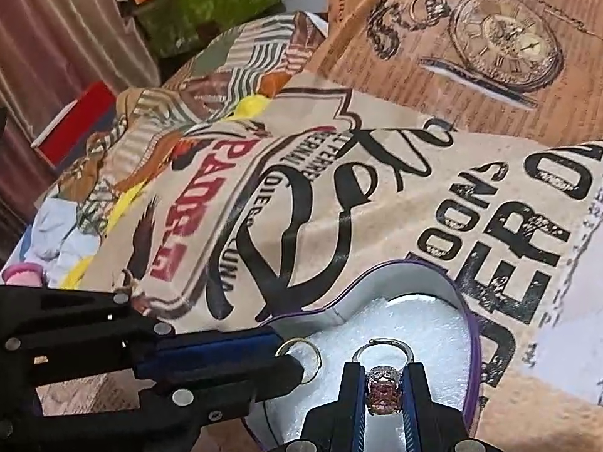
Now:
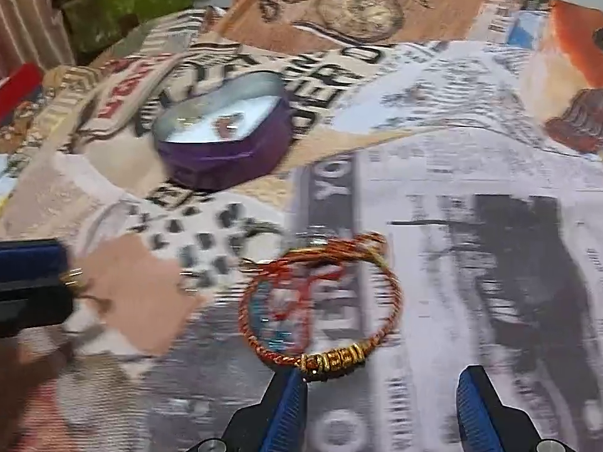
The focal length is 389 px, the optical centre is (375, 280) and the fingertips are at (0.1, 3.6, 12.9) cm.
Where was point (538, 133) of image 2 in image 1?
out of view
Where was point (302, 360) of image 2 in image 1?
out of view
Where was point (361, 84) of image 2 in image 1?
[571, 257]
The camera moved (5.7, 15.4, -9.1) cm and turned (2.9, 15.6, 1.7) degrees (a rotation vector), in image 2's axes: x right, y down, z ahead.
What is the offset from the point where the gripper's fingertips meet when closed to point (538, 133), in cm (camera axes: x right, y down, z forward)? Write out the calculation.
Match in image 1: out of view, so can't triangulate
Depth by eye: about 24.6 cm
Right of the camera: about 11.6 cm
Down from the camera: about -10.6 cm
Offset = (right, down, depth) - fingertips = (11.6, -10.6, 24.6) - (0.1, 3.6, 12.9) = (11.5, -14.2, 11.7) cm
Between the fingers? no
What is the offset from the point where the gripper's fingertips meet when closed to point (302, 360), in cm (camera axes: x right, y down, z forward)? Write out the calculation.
Match in image 1: out of view, so can't triangulate
Depth by eye: about 12.7 cm
Right of the camera = (x - centre x) * depth / focal length = (302 - 375) * 12.7 / 389 = -2.4 cm
Down from the camera = (y - centre y) * depth / focal length = (360 - 280) * 12.7 / 389 = 2.6 cm
Offset = (right, down, depth) - fingertips = (-2.4, 2.6, 12.7) - (0.1, 3.6, 12.9) = (-2.5, -1.0, -0.2) cm
Between the fingers? maybe
